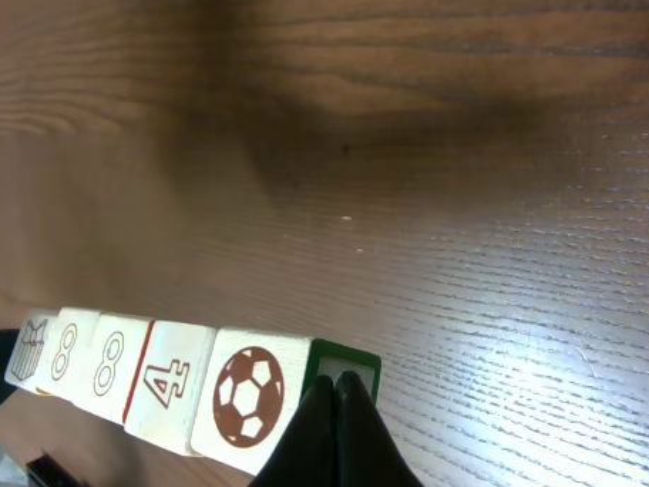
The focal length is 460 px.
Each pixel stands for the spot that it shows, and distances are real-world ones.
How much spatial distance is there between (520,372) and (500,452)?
40mm

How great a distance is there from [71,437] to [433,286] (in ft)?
1.569

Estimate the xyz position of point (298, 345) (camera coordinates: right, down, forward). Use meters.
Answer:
(-0.006, 0.024, 0.108)

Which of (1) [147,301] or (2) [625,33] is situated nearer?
(2) [625,33]

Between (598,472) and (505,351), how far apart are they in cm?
5.6

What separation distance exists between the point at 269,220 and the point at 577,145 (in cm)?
16.3

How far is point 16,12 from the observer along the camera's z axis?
1.450ft

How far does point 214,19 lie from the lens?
0.277m

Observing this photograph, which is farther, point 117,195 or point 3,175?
point 3,175

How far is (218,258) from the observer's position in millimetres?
304

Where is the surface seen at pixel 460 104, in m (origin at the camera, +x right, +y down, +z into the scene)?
(0.057, -0.058, 0.193)

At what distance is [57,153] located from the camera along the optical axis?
42.7 cm

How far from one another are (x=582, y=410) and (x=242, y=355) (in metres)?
0.143

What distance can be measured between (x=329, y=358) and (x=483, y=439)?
137 mm

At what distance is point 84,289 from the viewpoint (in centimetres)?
43.2

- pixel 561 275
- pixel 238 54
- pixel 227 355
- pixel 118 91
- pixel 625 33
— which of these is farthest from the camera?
pixel 118 91

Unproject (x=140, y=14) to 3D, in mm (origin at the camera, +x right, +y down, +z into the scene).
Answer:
(-129, -160, 321)

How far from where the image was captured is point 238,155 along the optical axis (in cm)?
28.0

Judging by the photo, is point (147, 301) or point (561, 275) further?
point (147, 301)

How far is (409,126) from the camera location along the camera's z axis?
0.685ft

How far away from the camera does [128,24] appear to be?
33.1 centimetres

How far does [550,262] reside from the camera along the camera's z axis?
0.180 metres

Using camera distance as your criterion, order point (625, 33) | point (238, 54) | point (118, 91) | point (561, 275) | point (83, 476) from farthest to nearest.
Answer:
1. point (83, 476)
2. point (118, 91)
3. point (238, 54)
4. point (561, 275)
5. point (625, 33)
